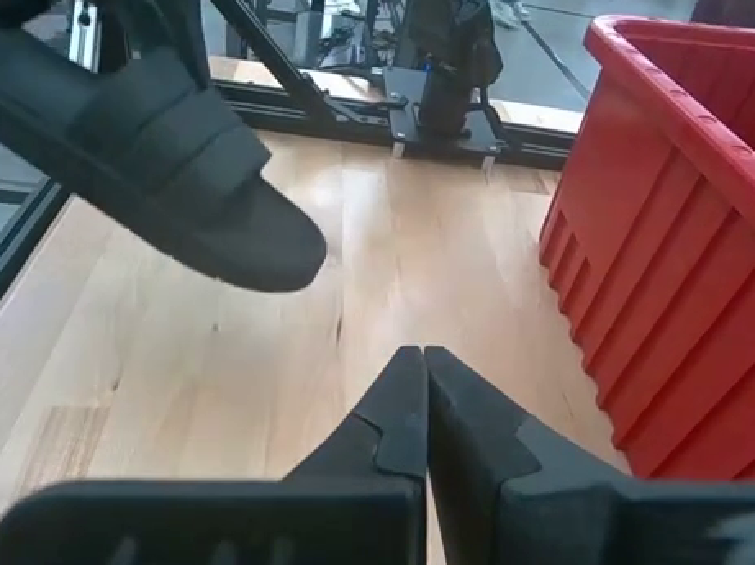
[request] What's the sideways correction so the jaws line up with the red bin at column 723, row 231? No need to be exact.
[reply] 161 mm right to line up with the red bin.
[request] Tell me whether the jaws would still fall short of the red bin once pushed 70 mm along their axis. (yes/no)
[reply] Yes
